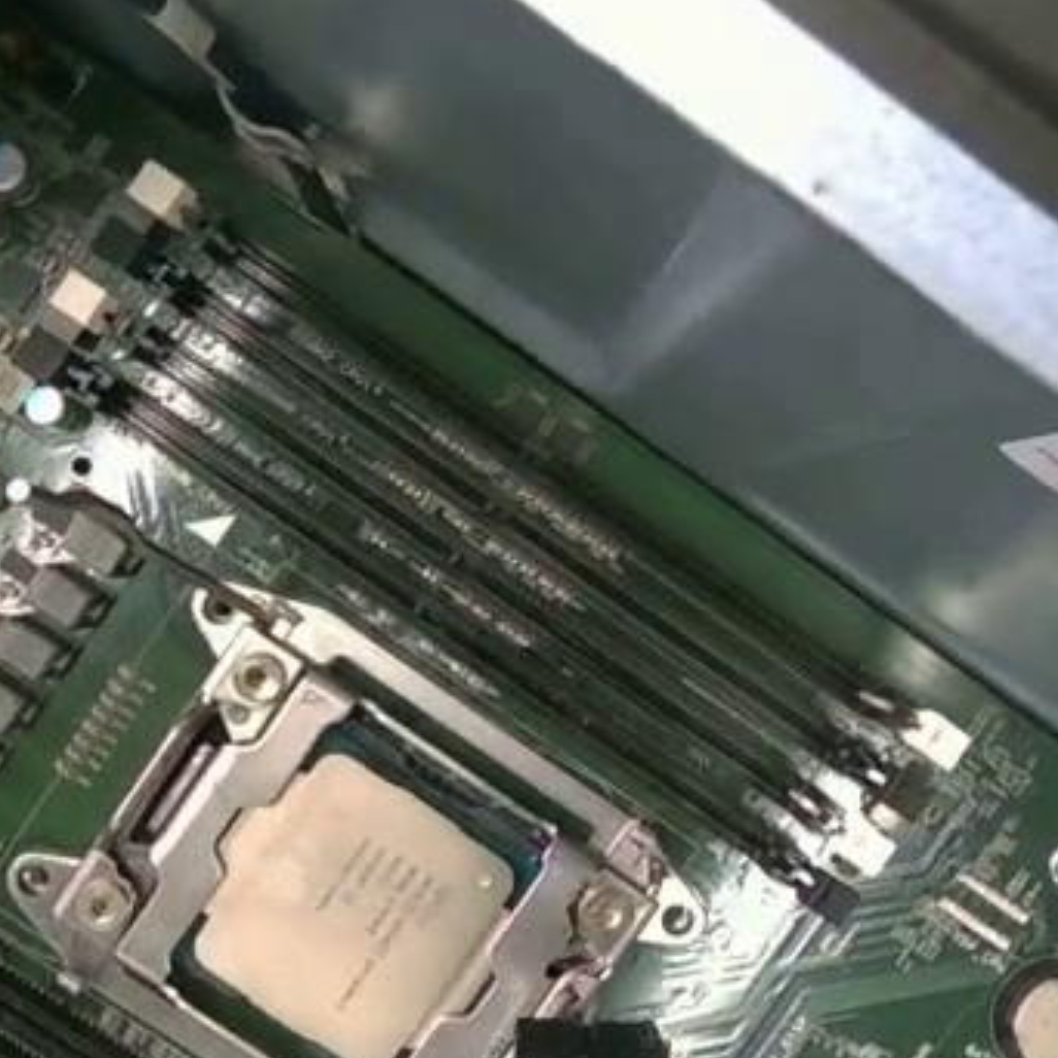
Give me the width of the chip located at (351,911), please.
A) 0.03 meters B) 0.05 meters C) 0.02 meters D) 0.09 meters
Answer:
B) 0.05 meters
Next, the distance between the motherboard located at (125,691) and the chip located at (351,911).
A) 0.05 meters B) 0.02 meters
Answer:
A) 0.05 meters
